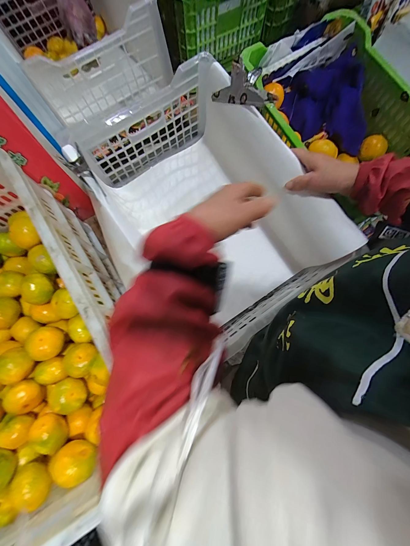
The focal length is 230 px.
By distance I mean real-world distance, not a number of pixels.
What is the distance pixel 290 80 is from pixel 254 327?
635mm

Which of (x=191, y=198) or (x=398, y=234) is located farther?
(x=191, y=198)

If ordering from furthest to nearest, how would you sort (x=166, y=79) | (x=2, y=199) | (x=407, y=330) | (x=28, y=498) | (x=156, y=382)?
(x=166, y=79) > (x=2, y=199) > (x=28, y=498) > (x=156, y=382) > (x=407, y=330)

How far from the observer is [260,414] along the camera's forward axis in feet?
0.48

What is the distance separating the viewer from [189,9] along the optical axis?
0.62 metres

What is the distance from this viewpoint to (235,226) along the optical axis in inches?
10.06

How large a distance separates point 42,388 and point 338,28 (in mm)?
1051

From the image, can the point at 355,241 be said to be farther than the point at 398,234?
Yes

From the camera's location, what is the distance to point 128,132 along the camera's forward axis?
1.652 feet

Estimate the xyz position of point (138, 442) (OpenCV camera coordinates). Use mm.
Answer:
(-50, 127, 171)

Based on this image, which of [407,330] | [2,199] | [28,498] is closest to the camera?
[407,330]

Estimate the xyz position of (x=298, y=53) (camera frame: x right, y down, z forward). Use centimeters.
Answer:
(23.0, -54.3, 56.4)

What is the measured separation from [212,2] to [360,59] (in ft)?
1.45

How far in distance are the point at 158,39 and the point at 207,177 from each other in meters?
0.34

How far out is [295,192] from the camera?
43.1 centimetres

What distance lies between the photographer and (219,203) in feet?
0.86

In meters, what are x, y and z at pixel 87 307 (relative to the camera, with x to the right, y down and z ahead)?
(-0.175, 0.051, 0.340)

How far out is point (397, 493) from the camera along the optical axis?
0.326 ft

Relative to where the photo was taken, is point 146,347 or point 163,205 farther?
point 163,205

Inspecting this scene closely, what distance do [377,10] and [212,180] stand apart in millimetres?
501

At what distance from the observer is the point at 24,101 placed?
1.394ft

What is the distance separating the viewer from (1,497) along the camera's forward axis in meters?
0.39

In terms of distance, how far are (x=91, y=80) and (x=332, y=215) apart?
632mm
